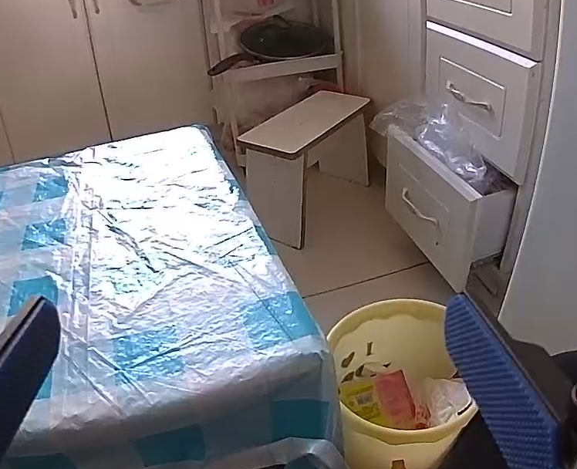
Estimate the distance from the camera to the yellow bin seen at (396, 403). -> Roughly 24.7in.
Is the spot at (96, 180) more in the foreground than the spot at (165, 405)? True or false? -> False
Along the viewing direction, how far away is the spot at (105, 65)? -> 53.0in, roughly.
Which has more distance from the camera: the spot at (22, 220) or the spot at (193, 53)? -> I'd go with the spot at (193, 53).
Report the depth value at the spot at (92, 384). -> I'd say 13.1in.
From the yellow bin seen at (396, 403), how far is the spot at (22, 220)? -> Estimated: 21.9in.
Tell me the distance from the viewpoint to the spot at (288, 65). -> About 50.2in.
